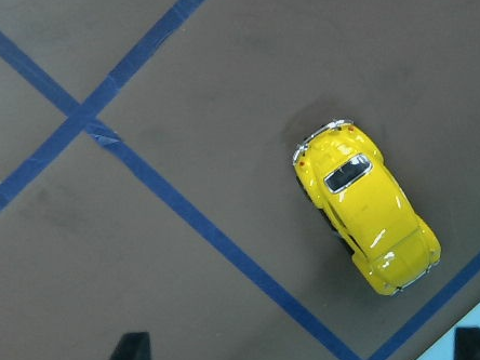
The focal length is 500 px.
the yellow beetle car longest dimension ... 10.1 cm
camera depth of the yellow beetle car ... 26.7 cm
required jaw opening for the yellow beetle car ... 4.2 cm
